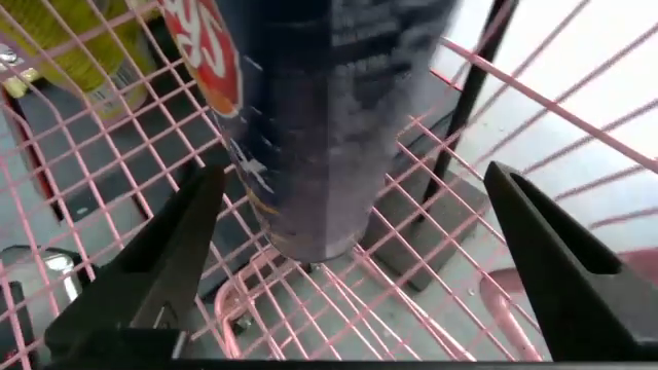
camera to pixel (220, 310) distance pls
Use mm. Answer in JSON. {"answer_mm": 612}
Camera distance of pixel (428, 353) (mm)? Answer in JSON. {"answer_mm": 689}
